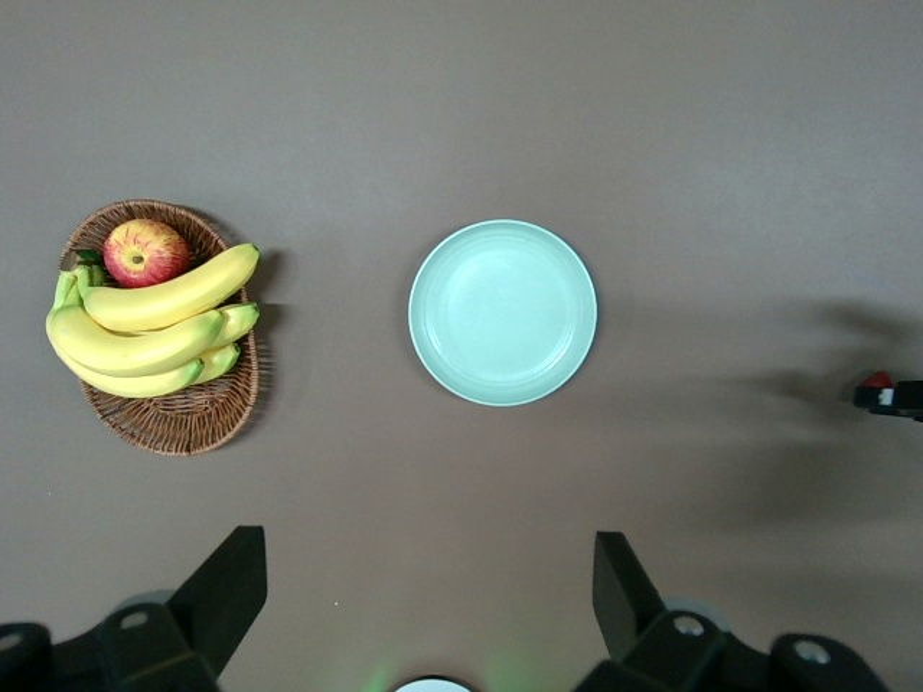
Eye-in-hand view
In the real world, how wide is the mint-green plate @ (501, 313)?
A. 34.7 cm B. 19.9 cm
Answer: B.
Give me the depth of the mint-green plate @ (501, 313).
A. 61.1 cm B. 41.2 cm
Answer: A.
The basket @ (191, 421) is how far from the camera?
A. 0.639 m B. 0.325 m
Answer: A.
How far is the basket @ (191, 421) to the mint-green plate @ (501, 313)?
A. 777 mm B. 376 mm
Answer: B.
